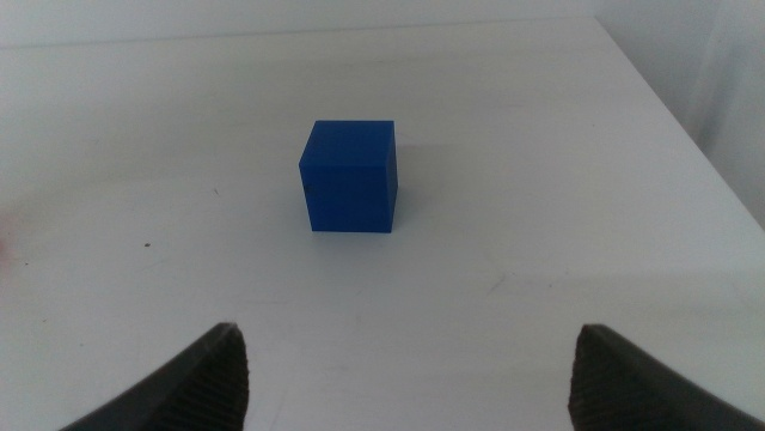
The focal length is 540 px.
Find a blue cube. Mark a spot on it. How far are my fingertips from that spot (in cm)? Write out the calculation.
Where the fingertips would meet: pixel (407, 364), depth ≈ 11.9 cm
Blue cube: pixel (349, 177), depth ≈ 31.2 cm
Ahead = object depth − fingertip depth = 31.2 − 11.9 = 19.3 cm
Right of the fingertips ≈ -2.2 cm
Down from the fingertips ≈ -5.5 cm
Straight-line distance = √(ahead² + right² + down²) = √(19.3² + (-2.2)² + (-5.5)²) = 20.2 cm
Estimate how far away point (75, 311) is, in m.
0.30
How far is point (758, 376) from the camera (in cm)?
23.9
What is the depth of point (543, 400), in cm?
23.8
